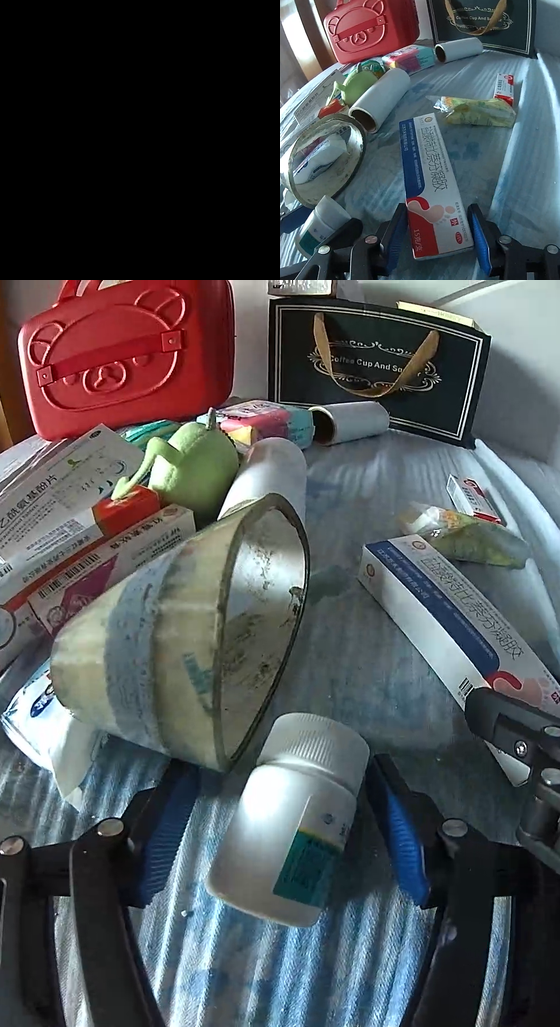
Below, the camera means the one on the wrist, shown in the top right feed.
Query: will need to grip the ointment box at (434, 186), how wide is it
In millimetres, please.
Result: ~38 mm
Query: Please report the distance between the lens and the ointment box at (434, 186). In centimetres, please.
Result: ~11.9 cm
